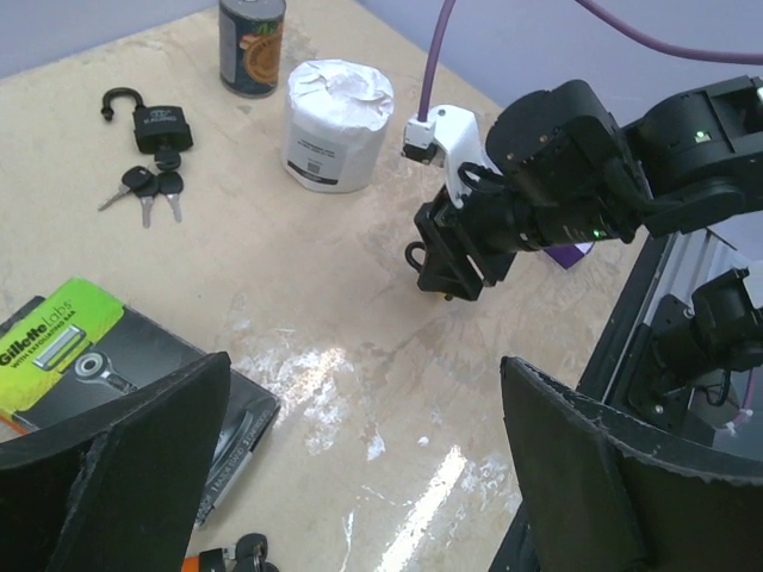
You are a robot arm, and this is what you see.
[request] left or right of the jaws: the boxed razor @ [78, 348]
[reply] Easy: left.
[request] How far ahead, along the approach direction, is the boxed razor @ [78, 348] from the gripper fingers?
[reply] Approx. 103 mm.
